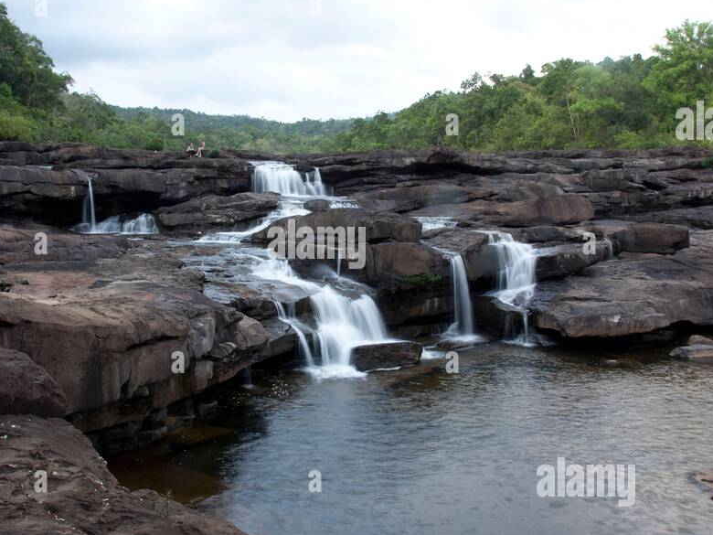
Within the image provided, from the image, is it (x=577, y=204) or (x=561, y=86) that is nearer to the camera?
(x=577, y=204)

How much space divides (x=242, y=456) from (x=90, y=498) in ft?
19.1

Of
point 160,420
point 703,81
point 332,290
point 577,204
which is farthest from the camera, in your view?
point 703,81

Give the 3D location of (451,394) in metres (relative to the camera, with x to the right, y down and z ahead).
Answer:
(1.97, 2.67, 15.18)

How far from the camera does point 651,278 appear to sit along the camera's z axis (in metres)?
21.3

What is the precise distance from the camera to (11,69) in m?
43.5

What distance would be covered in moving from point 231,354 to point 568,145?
142ft

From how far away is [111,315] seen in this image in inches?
445

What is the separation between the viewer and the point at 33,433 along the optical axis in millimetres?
7484

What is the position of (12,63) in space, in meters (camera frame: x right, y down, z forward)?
(-21.09, -12.46, 43.39)

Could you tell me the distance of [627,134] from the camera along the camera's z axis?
4917 centimetres

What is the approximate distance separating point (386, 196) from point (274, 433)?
16.6m

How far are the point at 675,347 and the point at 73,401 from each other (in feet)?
51.3

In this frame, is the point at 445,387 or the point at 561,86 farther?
the point at 561,86

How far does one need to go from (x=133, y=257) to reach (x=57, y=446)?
10926 millimetres

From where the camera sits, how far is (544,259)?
21.9 metres

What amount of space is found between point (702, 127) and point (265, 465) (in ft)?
140

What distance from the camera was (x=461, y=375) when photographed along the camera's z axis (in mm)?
16756

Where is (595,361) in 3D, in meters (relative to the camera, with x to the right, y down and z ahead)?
(5.96, 2.37, 18.37)

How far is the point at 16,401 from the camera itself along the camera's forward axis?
797 cm

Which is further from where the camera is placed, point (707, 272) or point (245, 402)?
point (707, 272)

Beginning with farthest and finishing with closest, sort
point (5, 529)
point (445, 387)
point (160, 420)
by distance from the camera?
point (445, 387) → point (160, 420) → point (5, 529)

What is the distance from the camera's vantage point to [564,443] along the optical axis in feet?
40.7
